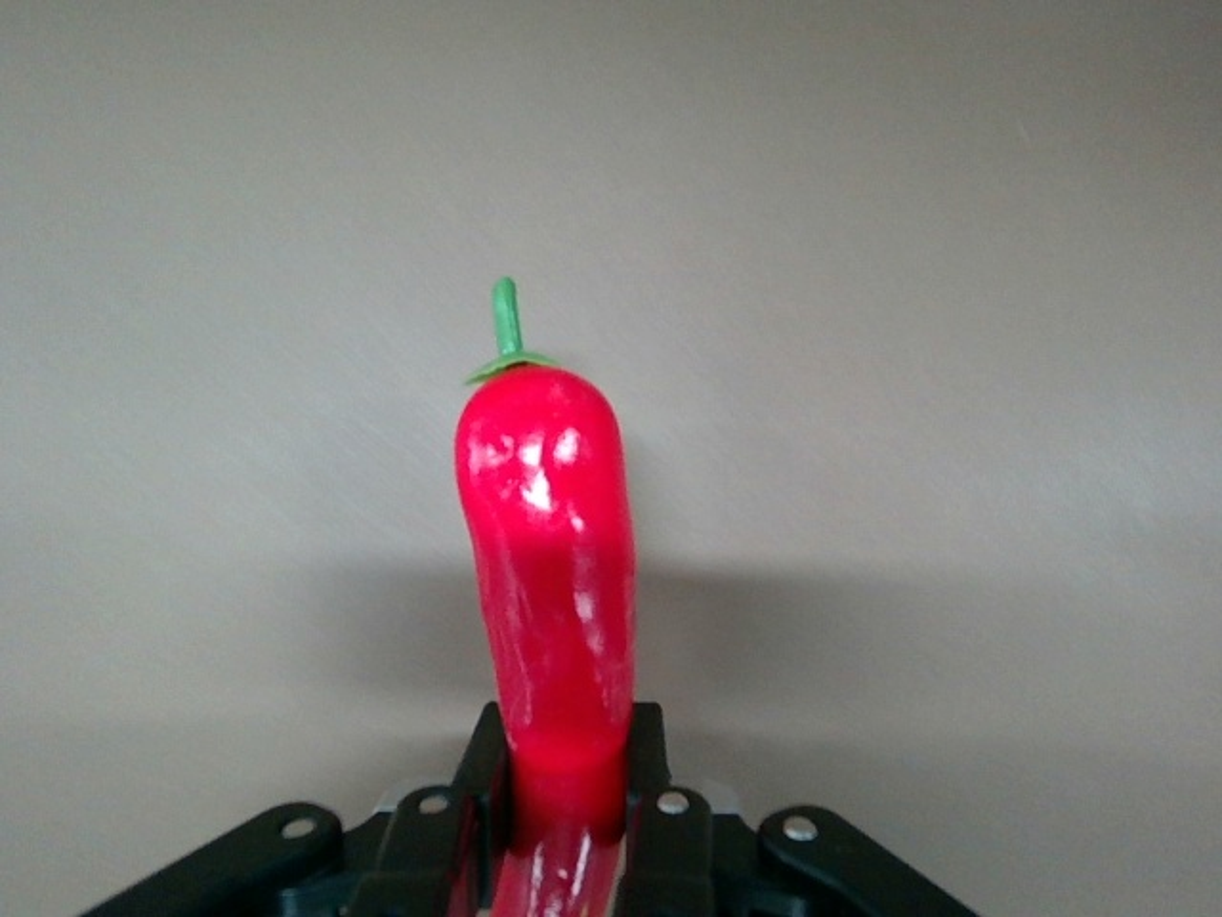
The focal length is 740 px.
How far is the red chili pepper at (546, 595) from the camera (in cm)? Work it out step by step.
Real size: about 2.8 cm
Opposite edges: (481, 602), (633, 588)
Size in pixels = sqrt((633 - 481)^2 + (602 - 588)^2) = 153 px
Distance = focal length * real size / size in pixels = 740 * 2.8 / 153 = 13.5 cm
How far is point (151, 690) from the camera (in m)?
0.182
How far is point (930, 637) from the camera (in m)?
0.190
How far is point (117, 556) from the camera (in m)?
0.183
